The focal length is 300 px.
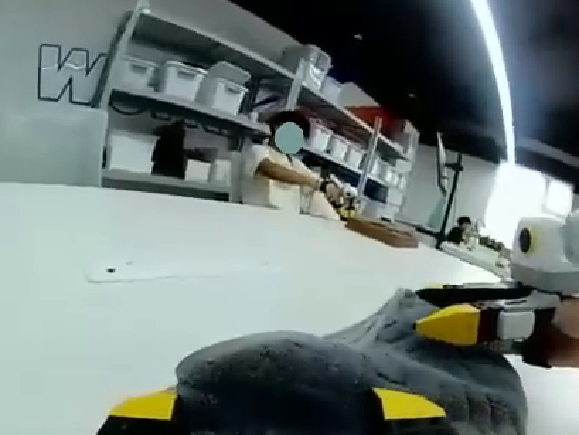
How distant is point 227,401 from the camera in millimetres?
95

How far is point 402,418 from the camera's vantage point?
7.5cm

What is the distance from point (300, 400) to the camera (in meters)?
0.097

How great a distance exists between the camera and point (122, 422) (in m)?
0.067
